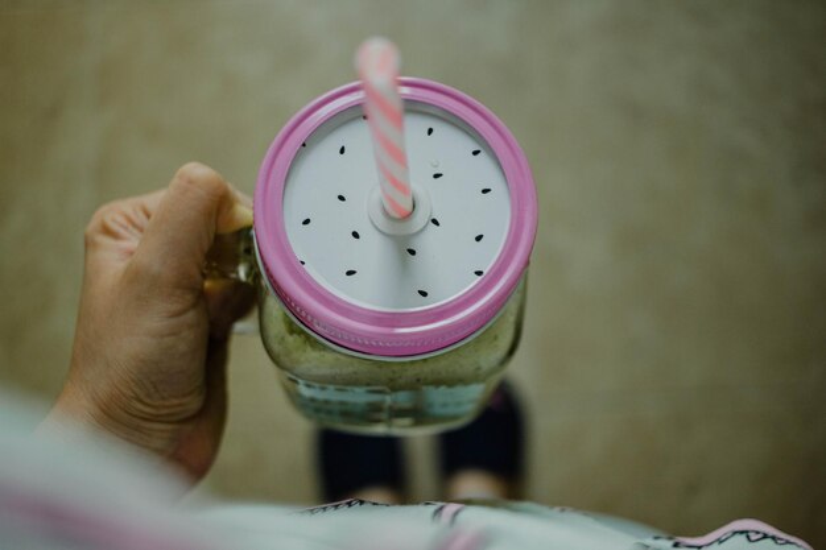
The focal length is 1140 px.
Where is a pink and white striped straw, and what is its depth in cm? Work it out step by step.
Pixel: (385, 122)
Endpoints: (374, 38), (400, 218)
Apparent span = √((400 - 374)² + (218 - 38)²) = 182 px
Actual span ≈ 4.2 cm
Depth = focal length · actual span / apparent span = 1140 · 4.2 / 182 = 26.3 cm
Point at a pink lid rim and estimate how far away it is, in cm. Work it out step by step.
Pixel: (372, 321)
Endpoints: (259, 252), (536, 220)
Apparent span = √((536 - 259)² + (252 - 220)²) = 279 px
Actual span ≈ 7.3 cm
Depth = focal length · actual span / apparent span = 1140 · 7.3 / 279 = 29.8 cm
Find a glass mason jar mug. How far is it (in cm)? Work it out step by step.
Pixel: (389, 273)
Endpoints: (376, 431), (411, 78)
Apparent span = √((411 - 376)² + (431 - 78)²) = 355 px
Actual span ≈ 9.5 cm
Depth = focal length · actual span / apparent span = 1140 · 9.5 / 355 = 30.5 cm
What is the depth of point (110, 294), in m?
0.353
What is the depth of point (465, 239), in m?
0.301
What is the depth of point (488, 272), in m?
0.297
